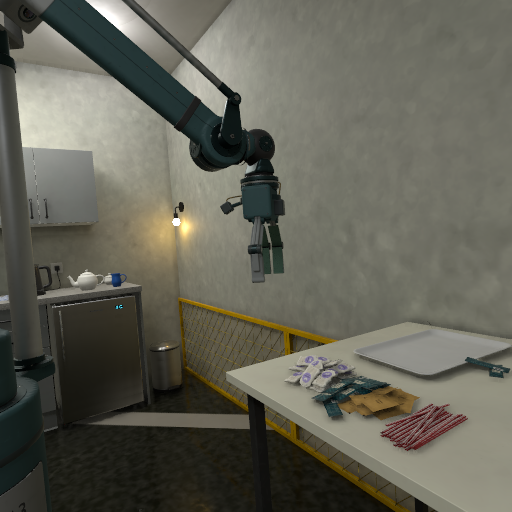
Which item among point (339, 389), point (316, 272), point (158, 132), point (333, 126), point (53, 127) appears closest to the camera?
point (339, 389)

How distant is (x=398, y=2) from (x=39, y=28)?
2336 millimetres

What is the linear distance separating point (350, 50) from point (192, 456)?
220.1 cm

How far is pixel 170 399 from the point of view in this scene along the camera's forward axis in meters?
2.908

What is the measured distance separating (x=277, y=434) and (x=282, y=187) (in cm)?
147.6

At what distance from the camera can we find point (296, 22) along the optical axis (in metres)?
1.868

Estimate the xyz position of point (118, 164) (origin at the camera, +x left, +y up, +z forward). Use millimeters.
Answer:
(1210, 805, 3292)

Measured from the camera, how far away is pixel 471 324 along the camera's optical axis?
49.71 inches

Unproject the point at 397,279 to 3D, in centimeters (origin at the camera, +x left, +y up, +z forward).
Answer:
(-56.6, -9.4, 149.6)

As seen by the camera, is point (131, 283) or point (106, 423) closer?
point (106, 423)

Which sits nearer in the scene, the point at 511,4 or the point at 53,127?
the point at 511,4

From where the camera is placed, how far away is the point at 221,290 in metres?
2.834

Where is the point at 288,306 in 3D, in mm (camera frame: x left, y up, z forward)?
(-185, -288, 2131)

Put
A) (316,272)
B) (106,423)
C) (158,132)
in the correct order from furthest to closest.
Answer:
(158,132) → (106,423) → (316,272)

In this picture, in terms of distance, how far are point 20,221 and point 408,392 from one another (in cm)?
91.7

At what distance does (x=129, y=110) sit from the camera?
10.974ft

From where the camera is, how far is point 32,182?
268.5 centimetres

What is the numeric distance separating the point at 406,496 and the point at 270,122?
1.924m

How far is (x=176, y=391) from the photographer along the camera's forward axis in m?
3.059

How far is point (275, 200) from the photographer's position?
2.808 ft

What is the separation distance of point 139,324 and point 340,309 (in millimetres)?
1704

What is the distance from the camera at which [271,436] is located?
7.385 feet

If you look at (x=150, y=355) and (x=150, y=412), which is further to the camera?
(x=150, y=355)
